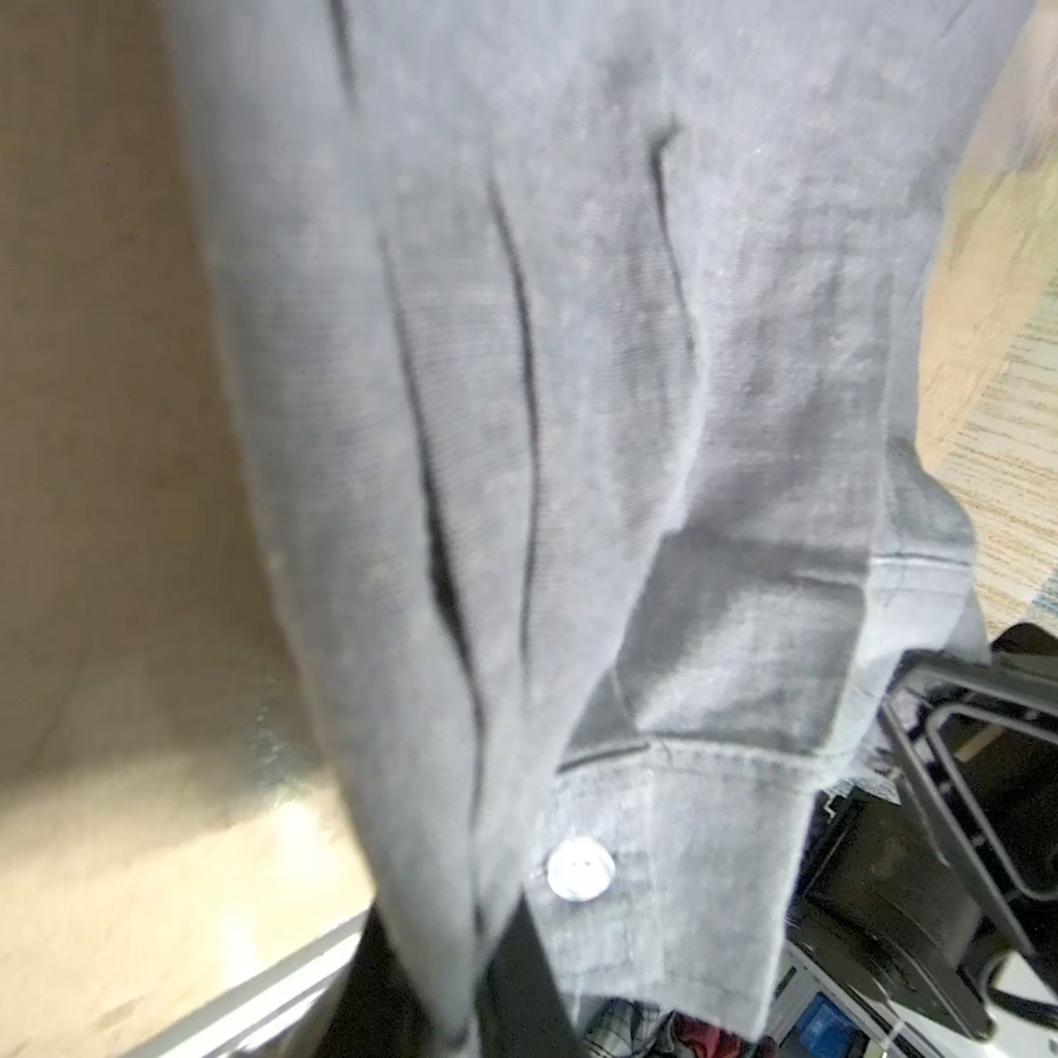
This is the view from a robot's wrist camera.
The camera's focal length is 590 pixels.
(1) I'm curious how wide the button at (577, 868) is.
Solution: around 0.5 inches
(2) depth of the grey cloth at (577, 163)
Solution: around 2.9 inches
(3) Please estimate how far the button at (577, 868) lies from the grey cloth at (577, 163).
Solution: around 4.3 inches
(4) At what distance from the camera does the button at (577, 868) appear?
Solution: around 4.4 inches
